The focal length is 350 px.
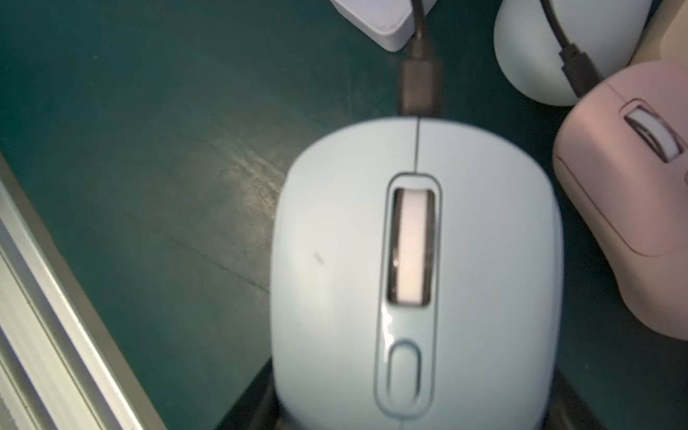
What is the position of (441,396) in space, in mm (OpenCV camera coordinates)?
(18, 30, 66)

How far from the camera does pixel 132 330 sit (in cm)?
20.6

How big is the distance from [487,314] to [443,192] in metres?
0.023

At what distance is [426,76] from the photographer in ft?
0.261

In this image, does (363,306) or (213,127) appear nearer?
(363,306)

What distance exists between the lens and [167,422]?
204 mm

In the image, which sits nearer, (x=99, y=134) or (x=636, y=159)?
(x=636, y=159)

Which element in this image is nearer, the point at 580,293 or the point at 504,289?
the point at 504,289

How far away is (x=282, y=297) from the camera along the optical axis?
0.075 meters

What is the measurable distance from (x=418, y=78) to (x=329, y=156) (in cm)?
2.9

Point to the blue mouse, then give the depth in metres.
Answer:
(414, 249), 0.065 metres

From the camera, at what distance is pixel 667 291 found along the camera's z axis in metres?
0.110

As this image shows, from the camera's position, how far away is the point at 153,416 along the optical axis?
20.4 cm

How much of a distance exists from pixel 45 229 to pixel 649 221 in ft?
0.922

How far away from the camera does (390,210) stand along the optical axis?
0.067 meters

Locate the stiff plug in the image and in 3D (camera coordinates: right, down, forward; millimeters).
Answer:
(420,87), at (19, -29, 80)

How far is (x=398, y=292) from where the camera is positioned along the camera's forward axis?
2.59 inches

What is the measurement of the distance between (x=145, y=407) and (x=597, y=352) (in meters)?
0.219

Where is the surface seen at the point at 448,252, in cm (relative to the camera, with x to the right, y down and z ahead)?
(2.0, 0.6, 6.5)
